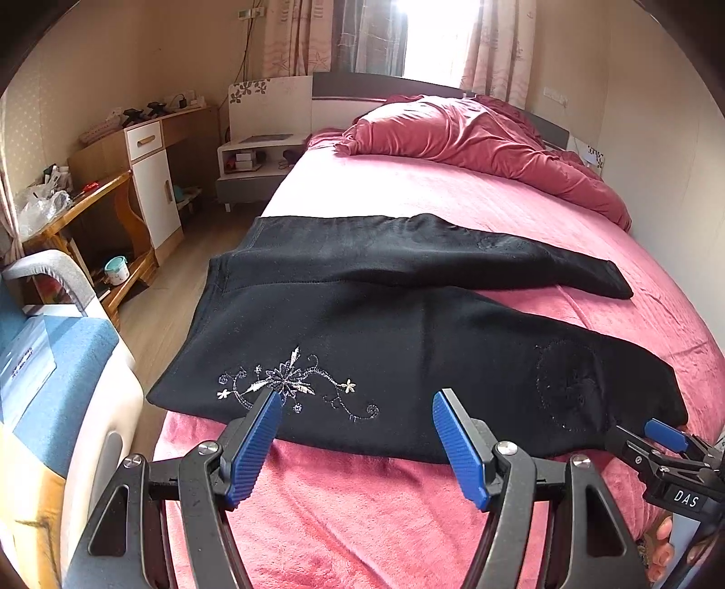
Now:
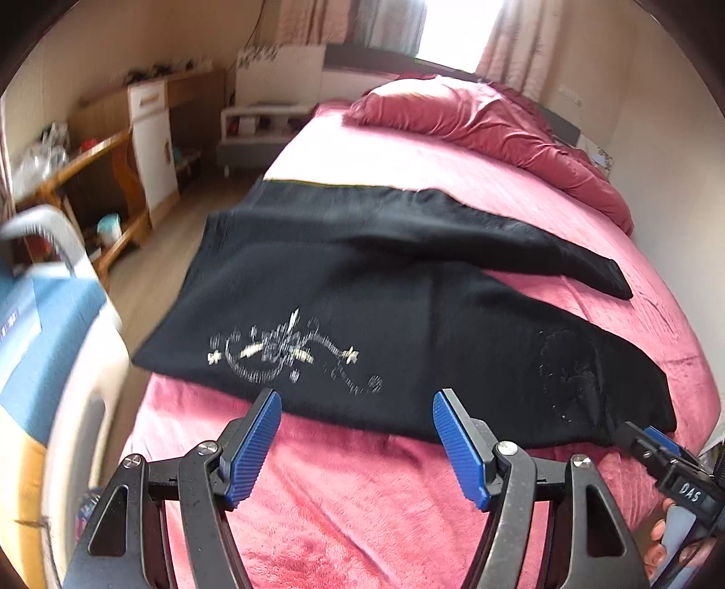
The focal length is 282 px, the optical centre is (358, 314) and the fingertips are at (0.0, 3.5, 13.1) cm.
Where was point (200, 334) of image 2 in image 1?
[209, 373]
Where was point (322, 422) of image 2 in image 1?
[325, 449]
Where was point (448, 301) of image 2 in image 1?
[441, 326]
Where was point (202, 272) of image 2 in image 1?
[208, 314]
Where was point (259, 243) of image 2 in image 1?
[259, 284]
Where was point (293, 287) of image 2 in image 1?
[292, 325]
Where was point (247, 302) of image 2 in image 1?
[251, 342]
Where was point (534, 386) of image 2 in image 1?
[531, 400]
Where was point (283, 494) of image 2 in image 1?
[291, 515]
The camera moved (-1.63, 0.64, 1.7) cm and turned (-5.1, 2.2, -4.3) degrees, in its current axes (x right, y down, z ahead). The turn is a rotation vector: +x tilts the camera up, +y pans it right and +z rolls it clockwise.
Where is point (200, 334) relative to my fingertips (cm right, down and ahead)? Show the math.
Match in image 1: (209, 373)
Lens distortion: too large to triangulate
Estimated depth ~ 23.2 cm
Right of the camera ~ -14.7 cm
Down from the camera ~ 1.9 cm
From the fingertips = (right, down, depth) - fingertips = (-14.7, 1.9, 23.2) - (0.0, 3.5, 13.1) = (-14.7, -1.6, 10.1) cm
Would the fingertips close on that exact spot? no
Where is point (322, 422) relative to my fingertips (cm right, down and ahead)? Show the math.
Match in image 1: (325, 449)
Lens distortion: too large to triangulate
Estimated depth ~ 20.9 cm
Right of the camera ~ -2.8 cm
Down from the camera ~ 8.5 cm
From the fingertips = (right, down, depth) - fingertips = (-2.8, 8.5, 20.9) - (0.0, 3.5, 13.1) = (-2.8, 5.0, 7.8) cm
Would the fingertips close on that exact spot? no
